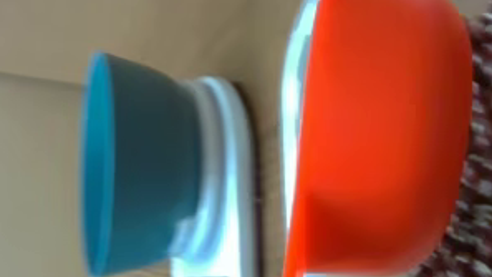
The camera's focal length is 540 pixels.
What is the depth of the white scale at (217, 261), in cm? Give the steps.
Real size ≈ 5.5 cm
Edges: (180, 224), (256, 220)
Size in pixels = √((256 − 180)² + (224 − 220)²) = 76 px
Distance from the camera = focal length × real size / size in pixels = 540 × 5.5 / 76 = 39.1 cm
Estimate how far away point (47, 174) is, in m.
1.09
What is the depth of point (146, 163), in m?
0.34
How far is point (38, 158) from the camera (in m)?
1.08
